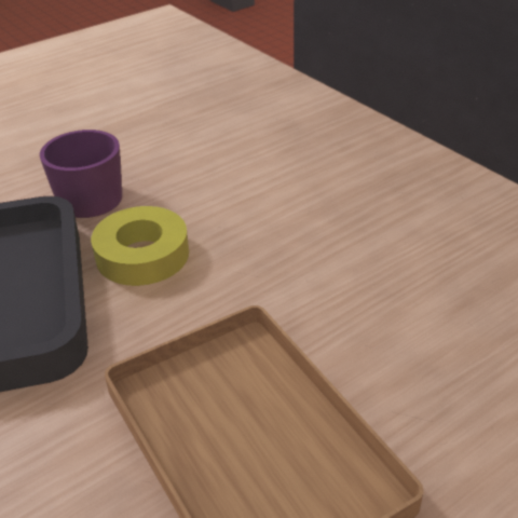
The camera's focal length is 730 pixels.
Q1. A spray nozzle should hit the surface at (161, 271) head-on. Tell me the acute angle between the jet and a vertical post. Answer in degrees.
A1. 90

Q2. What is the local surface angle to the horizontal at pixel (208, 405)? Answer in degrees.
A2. 0

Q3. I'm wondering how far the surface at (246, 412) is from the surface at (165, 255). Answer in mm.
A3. 131

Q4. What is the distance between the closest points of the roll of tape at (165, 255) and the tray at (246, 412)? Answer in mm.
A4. 67

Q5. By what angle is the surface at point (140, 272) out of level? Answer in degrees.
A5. 90

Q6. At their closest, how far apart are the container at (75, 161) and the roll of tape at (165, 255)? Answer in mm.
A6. 27

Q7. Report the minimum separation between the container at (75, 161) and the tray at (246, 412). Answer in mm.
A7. 159

